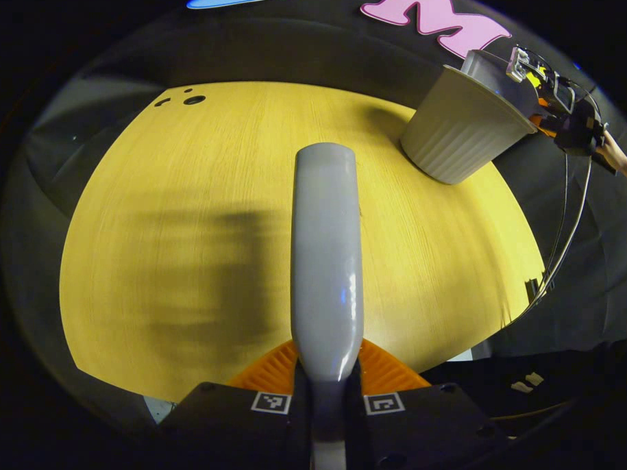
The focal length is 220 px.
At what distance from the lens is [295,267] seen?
10.9cm

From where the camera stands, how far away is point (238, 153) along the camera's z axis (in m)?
0.323

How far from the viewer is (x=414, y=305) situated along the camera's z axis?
0.842 feet

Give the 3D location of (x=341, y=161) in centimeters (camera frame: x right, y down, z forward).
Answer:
(1.6, -5.1, 12.5)

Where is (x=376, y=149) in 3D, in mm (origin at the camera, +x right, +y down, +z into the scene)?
(126, -202, 405)

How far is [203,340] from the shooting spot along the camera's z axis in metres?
0.188

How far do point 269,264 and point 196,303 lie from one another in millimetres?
100

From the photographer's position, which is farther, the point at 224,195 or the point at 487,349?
the point at 487,349

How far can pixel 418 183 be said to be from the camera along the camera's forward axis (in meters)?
0.379

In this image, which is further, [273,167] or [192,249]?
[273,167]

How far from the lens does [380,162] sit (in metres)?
0.383

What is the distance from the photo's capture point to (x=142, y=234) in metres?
0.225

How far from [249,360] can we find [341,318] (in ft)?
0.528

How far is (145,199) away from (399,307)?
394 mm

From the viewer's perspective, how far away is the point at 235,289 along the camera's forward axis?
224mm

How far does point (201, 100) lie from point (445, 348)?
0.753 m

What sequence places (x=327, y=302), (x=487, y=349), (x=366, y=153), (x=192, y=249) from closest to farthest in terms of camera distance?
1. (x=327, y=302)
2. (x=192, y=249)
3. (x=366, y=153)
4. (x=487, y=349)

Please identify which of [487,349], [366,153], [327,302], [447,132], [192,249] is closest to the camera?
[327,302]

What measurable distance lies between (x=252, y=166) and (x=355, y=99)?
1.485 feet

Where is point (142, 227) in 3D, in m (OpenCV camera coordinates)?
(-0.232, -0.014, 0.229)

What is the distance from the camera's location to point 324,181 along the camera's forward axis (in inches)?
4.75

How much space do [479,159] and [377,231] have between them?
0.273 meters

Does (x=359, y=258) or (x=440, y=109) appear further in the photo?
(x=440, y=109)
